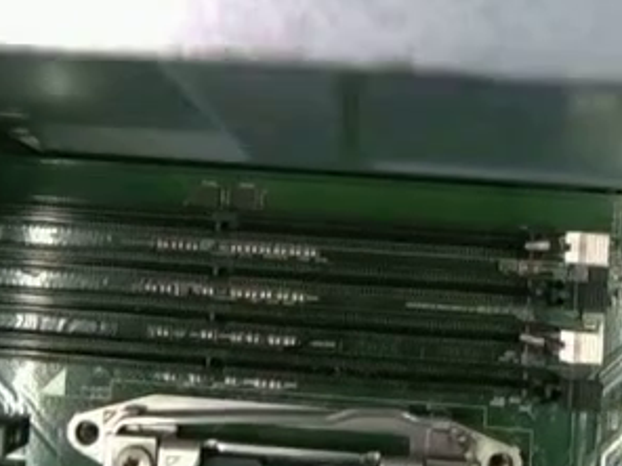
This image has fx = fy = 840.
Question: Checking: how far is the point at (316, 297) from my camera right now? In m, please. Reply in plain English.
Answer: Looking through the camera, the point at (316, 297) is about 0.192 metres away.

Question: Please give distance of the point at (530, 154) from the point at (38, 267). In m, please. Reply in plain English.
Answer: The point at (530, 154) and the point at (38, 267) sit about 0.114 metres from each other.

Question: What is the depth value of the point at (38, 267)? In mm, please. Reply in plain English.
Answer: The distance from the camera to the point at (38, 267) is 195 millimetres.

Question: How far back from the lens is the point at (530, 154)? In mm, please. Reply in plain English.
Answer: The range from the camera to the point at (530, 154) is 151 millimetres.

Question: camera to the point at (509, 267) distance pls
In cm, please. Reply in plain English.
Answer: Seen from the camera, the point at (509, 267) lies at a depth of 18.9 centimetres.

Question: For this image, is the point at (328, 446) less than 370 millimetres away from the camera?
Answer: Yes.

